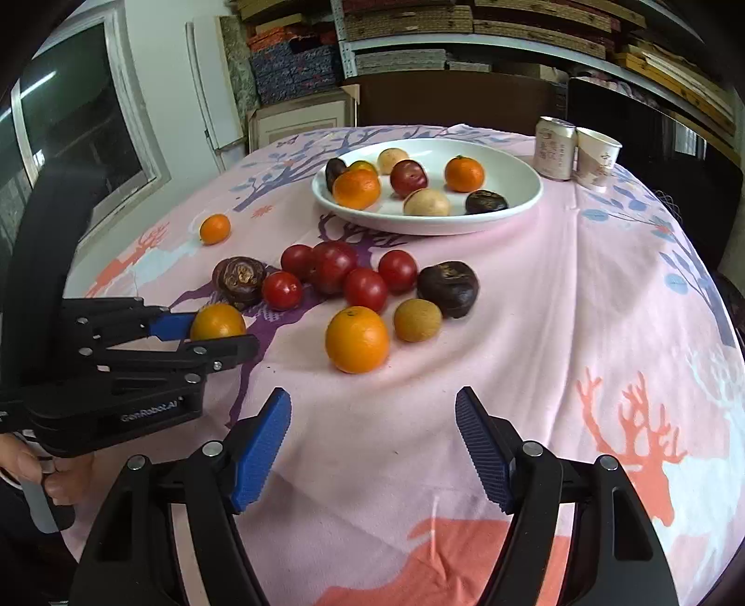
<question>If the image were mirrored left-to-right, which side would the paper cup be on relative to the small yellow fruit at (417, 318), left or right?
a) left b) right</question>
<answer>a</answer>
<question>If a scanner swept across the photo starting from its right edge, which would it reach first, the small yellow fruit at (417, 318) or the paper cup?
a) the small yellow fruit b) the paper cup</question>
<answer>b</answer>
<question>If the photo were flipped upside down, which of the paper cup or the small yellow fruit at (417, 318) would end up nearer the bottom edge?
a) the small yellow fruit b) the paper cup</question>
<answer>b</answer>
